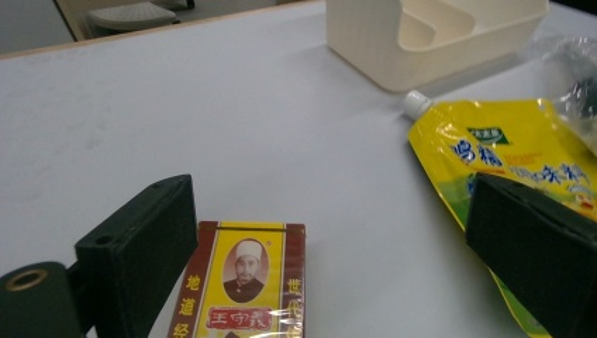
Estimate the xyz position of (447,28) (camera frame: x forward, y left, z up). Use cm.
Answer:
(30.1, -14.7, 13.9)

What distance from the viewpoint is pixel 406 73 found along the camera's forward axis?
27.4cm

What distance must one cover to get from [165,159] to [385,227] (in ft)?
0.539

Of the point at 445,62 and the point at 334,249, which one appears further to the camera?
the point at 445,62

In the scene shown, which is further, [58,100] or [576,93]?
[576,93]

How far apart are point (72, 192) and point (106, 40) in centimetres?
23.9

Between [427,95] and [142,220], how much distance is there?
292 millimetres

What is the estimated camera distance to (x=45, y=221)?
0.189 metres

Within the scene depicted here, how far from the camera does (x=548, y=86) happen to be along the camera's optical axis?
0.318 meters

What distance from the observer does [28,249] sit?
0.576 ft

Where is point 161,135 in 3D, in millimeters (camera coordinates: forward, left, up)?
(246, 112, 27)

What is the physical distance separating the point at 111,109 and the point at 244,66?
133mm

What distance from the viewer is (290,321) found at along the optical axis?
0.133 m

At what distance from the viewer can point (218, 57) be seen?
0.335 m

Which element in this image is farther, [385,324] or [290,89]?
[290,89]

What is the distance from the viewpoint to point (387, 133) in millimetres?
258

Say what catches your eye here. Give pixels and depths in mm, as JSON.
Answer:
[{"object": "box", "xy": [242, 286], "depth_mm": 142}]

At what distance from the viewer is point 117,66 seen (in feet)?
1.034
